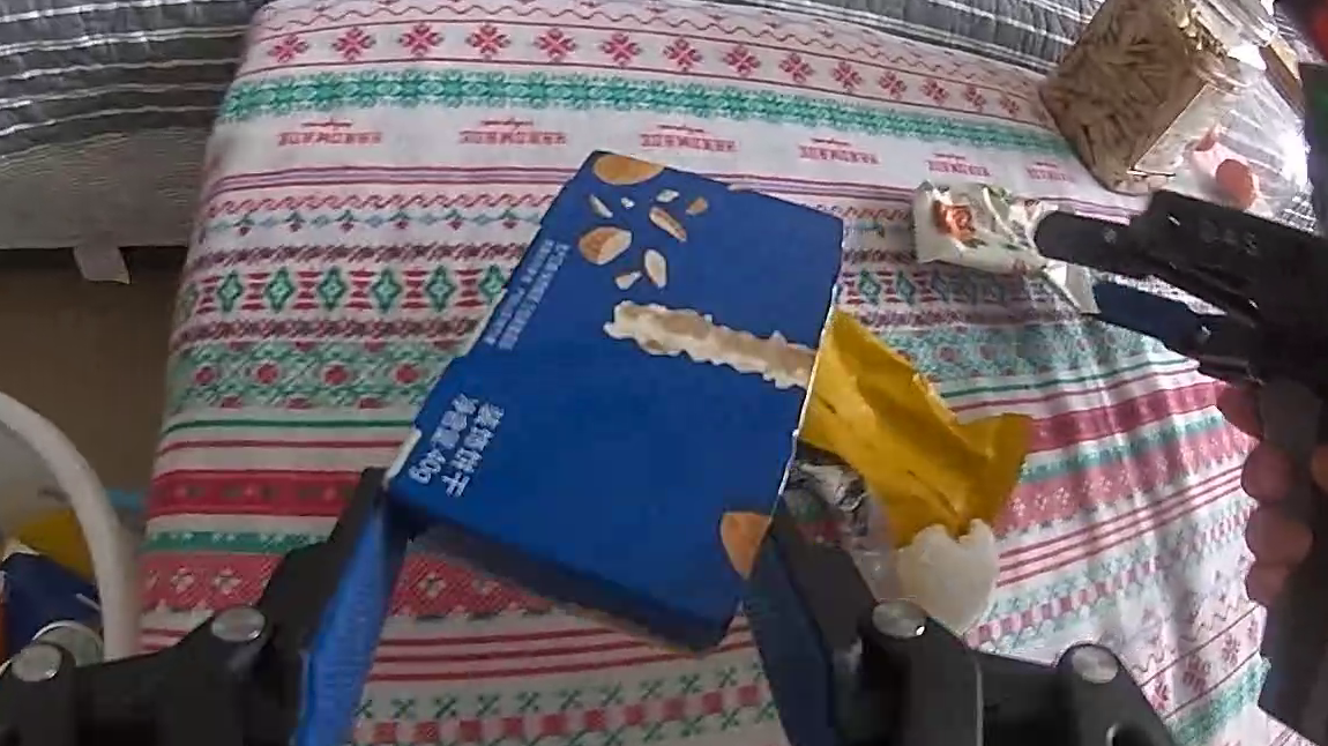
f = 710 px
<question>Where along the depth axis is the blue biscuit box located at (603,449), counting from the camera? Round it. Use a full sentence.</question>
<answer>The camera sees the blue biscuit box located at (603,449) at a depth of 11 centimetres.</answer>
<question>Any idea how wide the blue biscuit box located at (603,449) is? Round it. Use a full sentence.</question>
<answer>The width across the blue biscuit box located at (603,449) works out to 6 centimetres.</answer>
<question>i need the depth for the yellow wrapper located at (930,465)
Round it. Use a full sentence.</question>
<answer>In this image, the depth of the yellow wrapper located at (930,465) is roughly 21 centimetres.</answer>
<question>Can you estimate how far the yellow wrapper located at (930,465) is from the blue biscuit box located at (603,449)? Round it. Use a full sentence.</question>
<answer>The segment joining the blue biscuit box located at (603,449) and the yellow wrapper located at (930,465) has a length of 15 centimetres.</answer>
